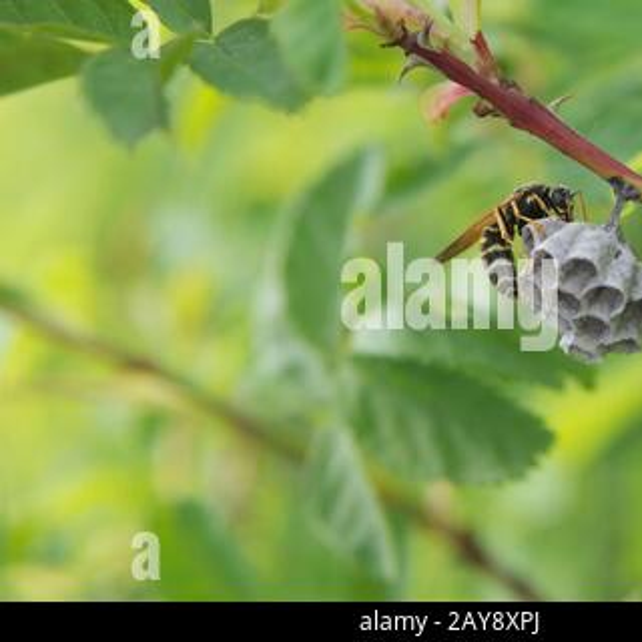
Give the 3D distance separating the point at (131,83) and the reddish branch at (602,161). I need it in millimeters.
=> 61mm
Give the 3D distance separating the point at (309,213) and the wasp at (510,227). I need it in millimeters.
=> 122mm
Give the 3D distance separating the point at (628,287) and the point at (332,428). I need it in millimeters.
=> 144mm
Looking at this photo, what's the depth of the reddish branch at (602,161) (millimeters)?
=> 271mm
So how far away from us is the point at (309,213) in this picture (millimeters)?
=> 413mm
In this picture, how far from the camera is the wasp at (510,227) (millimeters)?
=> 296mm
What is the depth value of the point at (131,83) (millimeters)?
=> 292mm
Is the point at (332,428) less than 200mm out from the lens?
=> no
